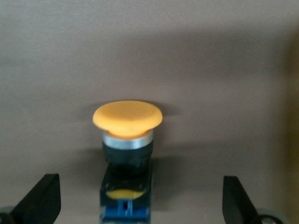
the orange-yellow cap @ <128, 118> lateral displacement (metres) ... left: 0.009
